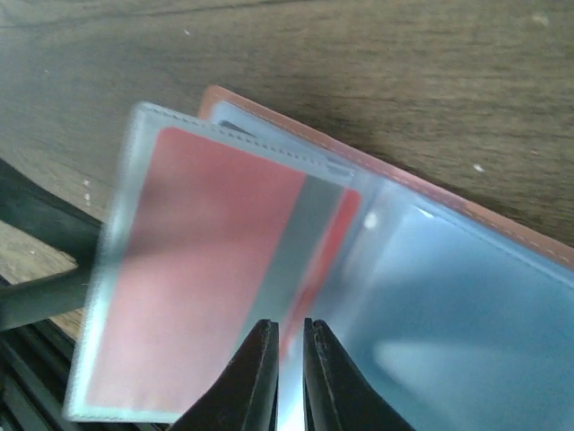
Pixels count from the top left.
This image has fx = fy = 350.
Question: tool tip to the card holder located at column 447, row 300, distance please
In centimetres, please.
Answer: about 4.2 cm

